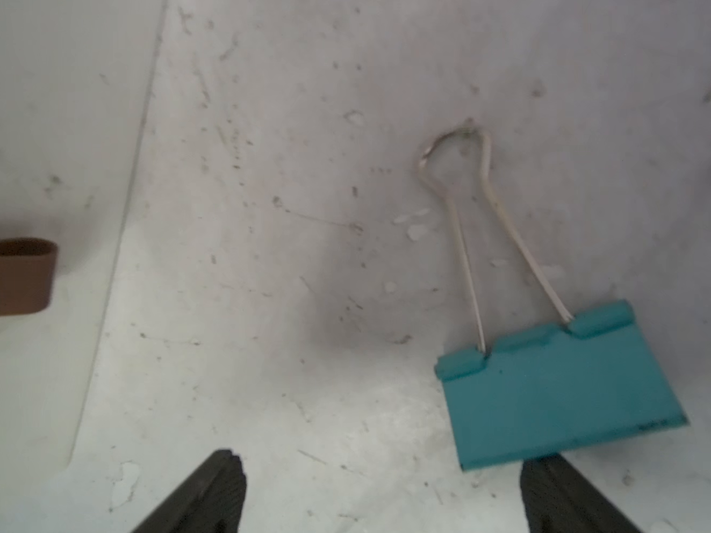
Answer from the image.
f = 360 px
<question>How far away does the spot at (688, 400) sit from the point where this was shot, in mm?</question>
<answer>87 millimeters</answer>
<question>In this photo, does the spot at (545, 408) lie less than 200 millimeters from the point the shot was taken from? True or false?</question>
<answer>true</answer>
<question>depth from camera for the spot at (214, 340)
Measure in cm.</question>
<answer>14.6 centimeters</answer>
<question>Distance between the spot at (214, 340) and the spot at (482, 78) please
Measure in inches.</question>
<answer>5.0 inches</answer>
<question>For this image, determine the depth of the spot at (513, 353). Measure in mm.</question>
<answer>94 millimeters</answer>
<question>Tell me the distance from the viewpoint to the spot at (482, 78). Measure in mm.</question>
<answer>93 millimeters</answer>
